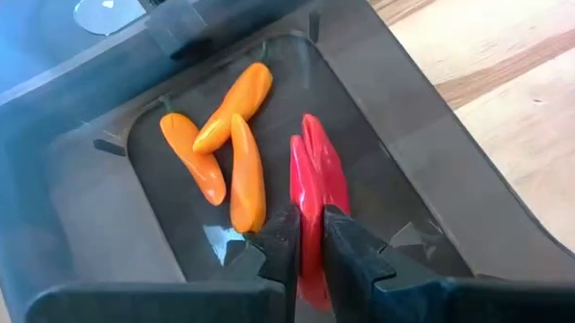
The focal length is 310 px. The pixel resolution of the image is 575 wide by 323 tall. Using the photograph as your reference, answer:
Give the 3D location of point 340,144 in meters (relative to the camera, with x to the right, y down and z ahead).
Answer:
(0.027, -0.009, 0.159)

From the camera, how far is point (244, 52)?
17.4 centimetres

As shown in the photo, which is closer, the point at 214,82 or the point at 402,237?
the point at 402,237

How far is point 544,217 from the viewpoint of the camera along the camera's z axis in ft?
0.472

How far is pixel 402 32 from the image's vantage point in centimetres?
17.0

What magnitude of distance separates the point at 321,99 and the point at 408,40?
0.189ft

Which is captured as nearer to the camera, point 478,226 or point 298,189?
point 298,189

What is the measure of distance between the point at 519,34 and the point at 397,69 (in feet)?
0.213

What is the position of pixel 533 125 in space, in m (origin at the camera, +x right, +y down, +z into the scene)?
(0.120, -0.017, 0.153)

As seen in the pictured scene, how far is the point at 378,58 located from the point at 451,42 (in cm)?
3.9

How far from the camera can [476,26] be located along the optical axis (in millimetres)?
167

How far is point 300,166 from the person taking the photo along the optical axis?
0.400ft

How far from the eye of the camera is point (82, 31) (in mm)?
193

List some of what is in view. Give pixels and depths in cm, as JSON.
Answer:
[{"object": "long red pepper", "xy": [313, 174], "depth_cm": 12.0}]

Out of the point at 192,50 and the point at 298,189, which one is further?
the point at 192,50

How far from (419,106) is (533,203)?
0.069 m

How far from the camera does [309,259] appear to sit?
99 mm

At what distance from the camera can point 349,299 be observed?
71 mm
